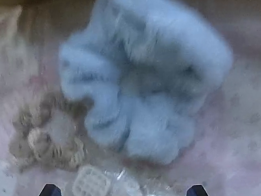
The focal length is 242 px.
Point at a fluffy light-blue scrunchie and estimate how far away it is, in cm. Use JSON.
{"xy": [142, 75], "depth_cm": 11.6}
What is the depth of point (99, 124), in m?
0.13
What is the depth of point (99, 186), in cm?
13.7
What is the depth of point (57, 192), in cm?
11.4
